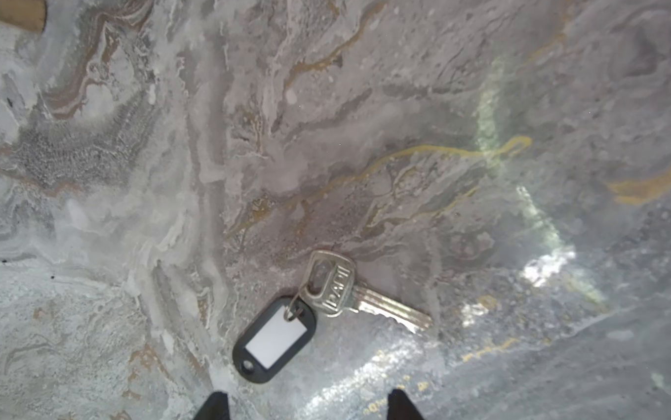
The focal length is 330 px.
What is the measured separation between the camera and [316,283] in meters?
0.138

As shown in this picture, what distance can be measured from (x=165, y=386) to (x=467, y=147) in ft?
0.570

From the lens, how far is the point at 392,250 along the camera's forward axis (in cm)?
13.0

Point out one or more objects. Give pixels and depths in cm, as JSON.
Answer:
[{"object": "keys", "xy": [345, 289], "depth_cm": 13.6}, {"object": "white label", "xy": [273, 339], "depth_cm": 14.4}]

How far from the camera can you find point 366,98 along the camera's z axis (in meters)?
0.124

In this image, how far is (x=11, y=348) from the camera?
17.9cm

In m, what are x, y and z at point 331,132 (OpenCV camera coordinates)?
(-0.002, -0.028, 0.128)

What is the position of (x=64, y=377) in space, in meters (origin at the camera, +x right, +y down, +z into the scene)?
(-0.155, 0.089, 0.174)

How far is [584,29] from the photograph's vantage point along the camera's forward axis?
0.110 meters

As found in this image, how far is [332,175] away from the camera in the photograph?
5.12 inches

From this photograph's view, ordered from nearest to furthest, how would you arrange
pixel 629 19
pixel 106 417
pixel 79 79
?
pixel 629 19 → pixel 79 79 → pixel 106 417

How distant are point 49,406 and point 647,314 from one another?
0.951 ft

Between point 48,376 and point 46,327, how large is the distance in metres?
0.030

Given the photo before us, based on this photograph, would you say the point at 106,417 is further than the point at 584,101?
Yes

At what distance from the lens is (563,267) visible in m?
0.121

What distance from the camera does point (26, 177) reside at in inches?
6.21

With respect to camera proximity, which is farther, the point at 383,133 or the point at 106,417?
the point at 106,417

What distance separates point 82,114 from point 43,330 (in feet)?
0.389
